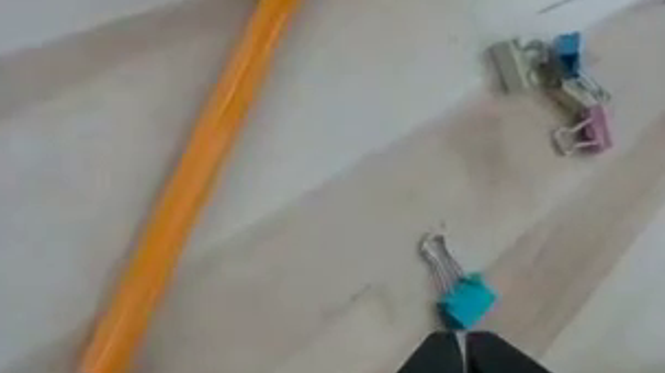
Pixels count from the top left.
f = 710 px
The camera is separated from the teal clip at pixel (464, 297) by 18.0 centimetres.
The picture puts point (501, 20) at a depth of 21.5 centimetres.
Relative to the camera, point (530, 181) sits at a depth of 21.1 centimetres.
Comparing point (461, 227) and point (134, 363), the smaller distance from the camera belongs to point (134, 363).
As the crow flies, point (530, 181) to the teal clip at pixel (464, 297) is 5.0 centimetres.
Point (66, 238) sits 12.8 centimetres from the camera.
